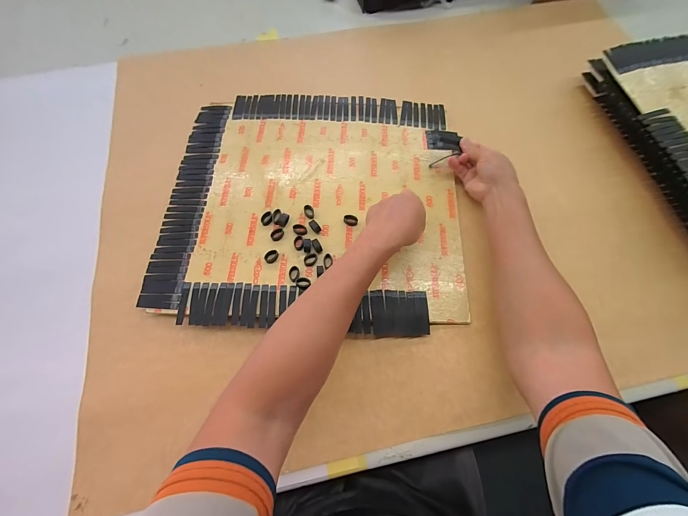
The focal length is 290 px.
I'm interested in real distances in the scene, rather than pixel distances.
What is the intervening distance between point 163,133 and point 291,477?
0.588 metres

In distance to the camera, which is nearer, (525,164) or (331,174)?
(331,174)

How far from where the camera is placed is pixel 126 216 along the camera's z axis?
0.446 meters

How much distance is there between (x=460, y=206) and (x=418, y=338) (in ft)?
0.756

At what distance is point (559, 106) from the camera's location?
56.3 cm

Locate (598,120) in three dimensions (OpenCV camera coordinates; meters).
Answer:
(0.465, -0.251, 0.530)

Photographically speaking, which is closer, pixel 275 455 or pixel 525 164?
pixel 275 455

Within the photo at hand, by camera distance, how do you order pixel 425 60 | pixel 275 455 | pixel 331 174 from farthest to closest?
pixel 425 60 → pixel 331 174 → pixel 275 455

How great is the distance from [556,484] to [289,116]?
0.588 meters

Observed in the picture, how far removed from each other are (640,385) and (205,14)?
106.6 centimetres

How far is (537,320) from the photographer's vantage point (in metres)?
0.320

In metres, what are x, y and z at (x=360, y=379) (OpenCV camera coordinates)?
(0.021, 0.157, 0.379)

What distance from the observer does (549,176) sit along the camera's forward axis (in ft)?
1.698

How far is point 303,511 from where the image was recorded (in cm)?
43.9

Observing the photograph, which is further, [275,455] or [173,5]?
[173,5]

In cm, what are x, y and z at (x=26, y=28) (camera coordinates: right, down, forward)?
(-63.9, -46.4, 58.8)

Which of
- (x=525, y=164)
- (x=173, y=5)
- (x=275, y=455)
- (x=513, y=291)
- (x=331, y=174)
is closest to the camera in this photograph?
(x=275, y=455)

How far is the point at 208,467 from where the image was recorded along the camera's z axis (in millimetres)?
199

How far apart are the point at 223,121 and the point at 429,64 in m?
0.433

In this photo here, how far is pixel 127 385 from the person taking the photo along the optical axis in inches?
14.75

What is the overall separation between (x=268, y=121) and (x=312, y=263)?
288 millimetres

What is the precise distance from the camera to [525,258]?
360mm

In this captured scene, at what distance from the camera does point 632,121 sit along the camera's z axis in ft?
1.606
